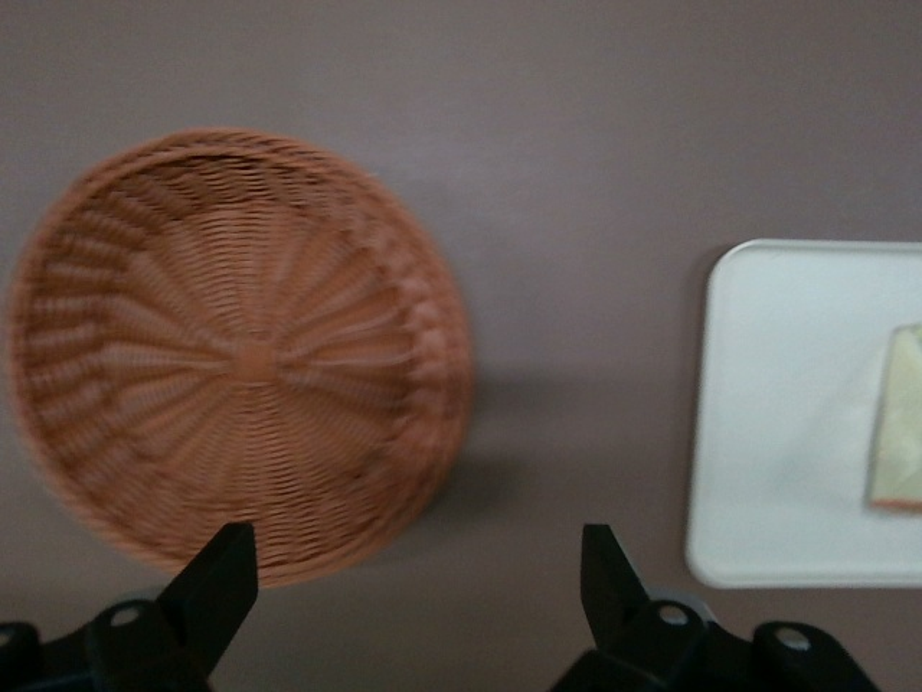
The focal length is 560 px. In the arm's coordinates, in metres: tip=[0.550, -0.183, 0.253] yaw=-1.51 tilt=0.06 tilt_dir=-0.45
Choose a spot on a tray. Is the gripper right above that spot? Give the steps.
Tray: pixel (787, 417)
Spot straight below the gripper: (435, 397)
Offset right in the picture ≈ 0.266 m
Offset up in the picture ≈ -0.028 m
Picture right, in the arm's axes = (cos(yaw), sin(yaw)) = (cos(-1.51), sin(-1.51)) = (0.061, -0.998)
Picture up, in the arm's axes = (-sin(yaw), cos(yaw)) = (0.998, 0.061)
Move = offset right × picture right + offset up × picture up = 0.266 × (0.061, -0.998) + (-0.028) × (0.998, 0.061) = (-0.012, -0.267) m
Target = tip + move = (0.550, -0.183) + (-0.012, -0.267) = (0.538, -0.450) m
Distance to move = √((-0.012)² + (-0.267)²) = 0.267 m
Lined up (within 0.02 m)? 0.267 ≥ 0.02, so no
